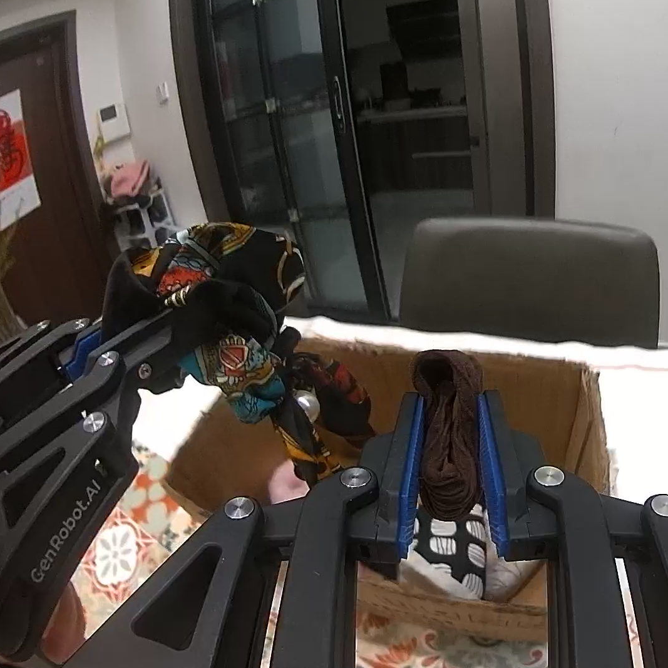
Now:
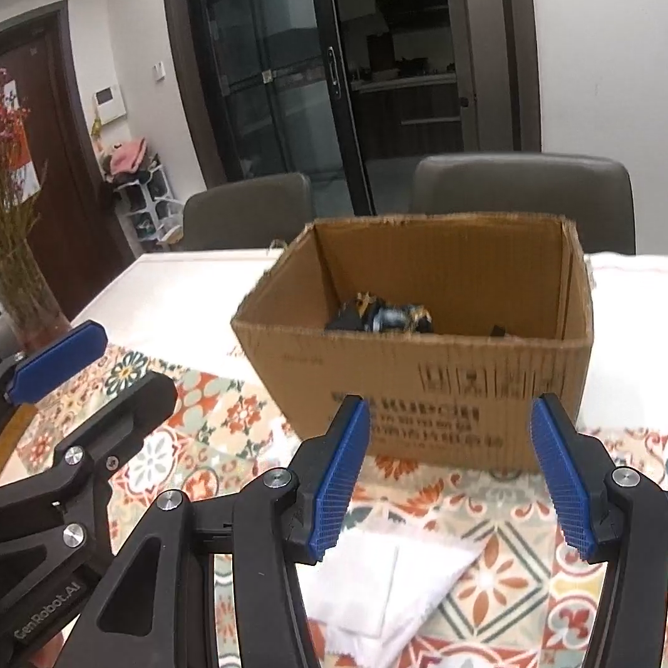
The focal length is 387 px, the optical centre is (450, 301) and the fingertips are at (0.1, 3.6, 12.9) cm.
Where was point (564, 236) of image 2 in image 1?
[583, 388]
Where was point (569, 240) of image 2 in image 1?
[588, 393]
